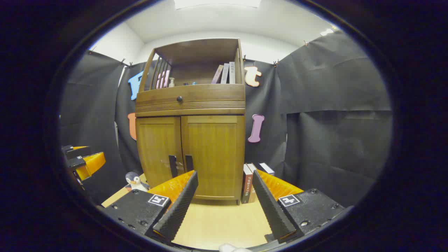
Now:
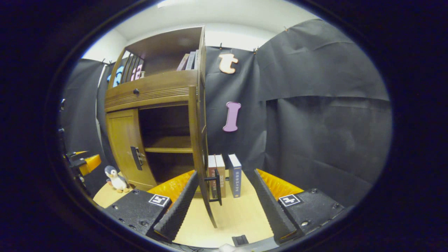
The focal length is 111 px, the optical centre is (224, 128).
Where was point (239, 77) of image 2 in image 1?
[263, 90]
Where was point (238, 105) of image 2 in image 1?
[262, 117]
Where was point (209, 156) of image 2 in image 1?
[244, 165]
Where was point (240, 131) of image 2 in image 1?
[263, 142]
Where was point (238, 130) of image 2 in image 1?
[261, 141]
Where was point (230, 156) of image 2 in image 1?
[261, 164]
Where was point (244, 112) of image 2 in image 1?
[267, 124]
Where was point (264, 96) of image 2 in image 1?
[285, 109]
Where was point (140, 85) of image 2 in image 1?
[183, 93]
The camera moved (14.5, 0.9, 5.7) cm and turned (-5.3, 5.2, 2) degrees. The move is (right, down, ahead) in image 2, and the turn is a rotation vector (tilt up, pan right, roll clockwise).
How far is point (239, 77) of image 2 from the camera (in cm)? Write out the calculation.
Match in image 1: (263, 90)
Lens distortion: too large to triangulate
Estimated depth ≈ 99.6 cm
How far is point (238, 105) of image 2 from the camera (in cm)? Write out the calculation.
Match in image 1: (262, 117)
Lens distortion: too large to triangulate
Estimated depth ≈ 102.7 cm
